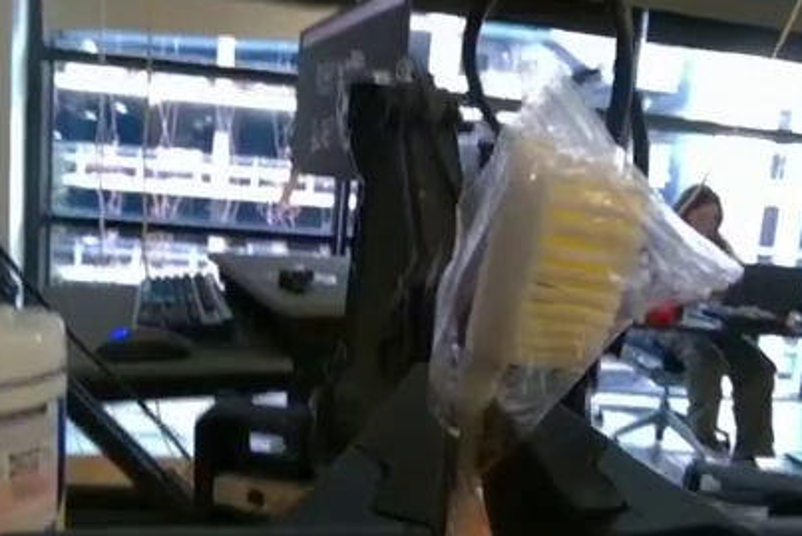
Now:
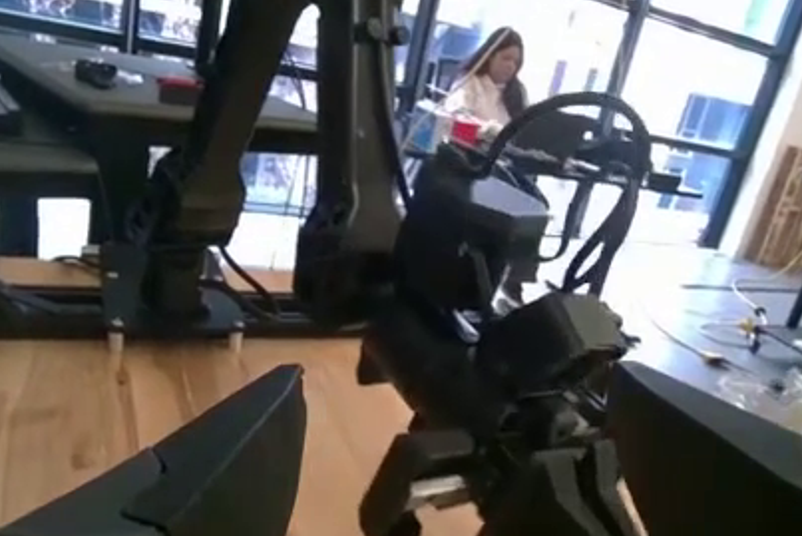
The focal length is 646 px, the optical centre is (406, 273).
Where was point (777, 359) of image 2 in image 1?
out of view
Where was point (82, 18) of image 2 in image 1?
[307, 224]
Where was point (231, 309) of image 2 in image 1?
hidden
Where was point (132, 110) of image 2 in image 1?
[320, 312]
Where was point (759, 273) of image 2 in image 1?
out of view
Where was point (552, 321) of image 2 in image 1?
out of view
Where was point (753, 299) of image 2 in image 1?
out of view
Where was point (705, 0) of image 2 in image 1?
out of view
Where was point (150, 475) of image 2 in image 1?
on the gripper
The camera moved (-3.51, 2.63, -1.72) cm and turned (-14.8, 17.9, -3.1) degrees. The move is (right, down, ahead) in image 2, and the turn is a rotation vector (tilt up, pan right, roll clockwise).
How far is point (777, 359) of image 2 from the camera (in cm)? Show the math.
In image 1: out of view, so can't triangulate
Estimated depth ≈ 317.0 cm
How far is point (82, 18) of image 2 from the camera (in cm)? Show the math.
In image 1: (307, 224)
Lens distortion: small
Corrected for the turn = (307, 224) rotated by (14.8, -17.9, 3.1) degrees = (76, 19)
Parallax in x = 76 - 82 = -6 px, too small to triangulate
Estimated depth ≈ 294.7 cm
